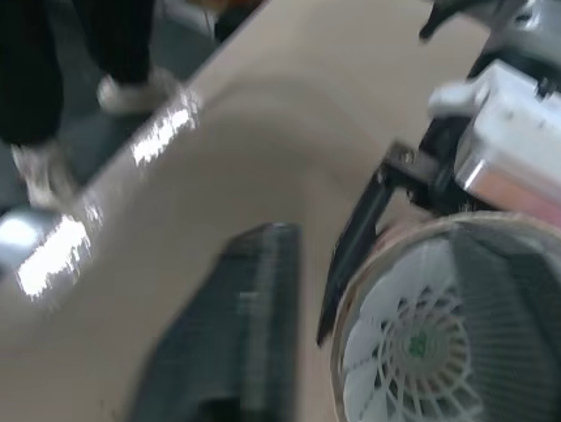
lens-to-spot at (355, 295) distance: 11.7 cm
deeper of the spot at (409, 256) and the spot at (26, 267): The spot at (26, 267)
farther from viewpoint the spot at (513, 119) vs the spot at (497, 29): The spot at (497, 29)
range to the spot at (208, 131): 30.2 cm
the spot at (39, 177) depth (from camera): 115.1 cm
